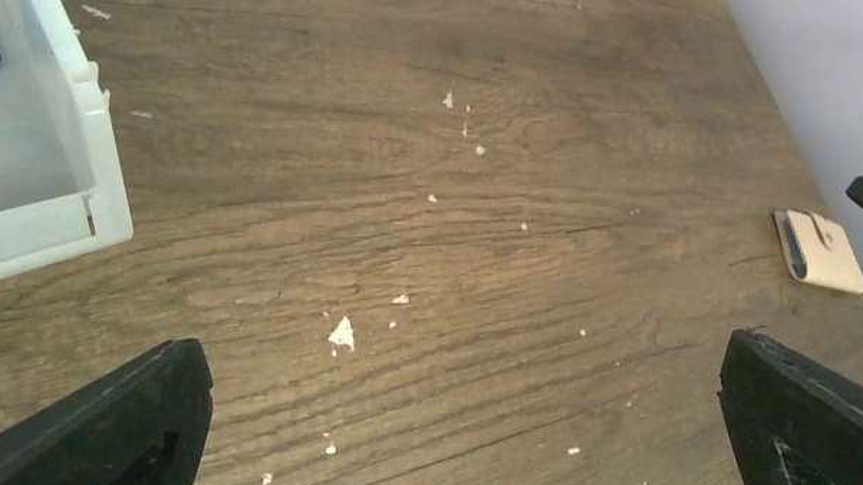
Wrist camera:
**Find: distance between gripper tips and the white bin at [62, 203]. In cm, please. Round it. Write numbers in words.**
Twenty-two centimetres

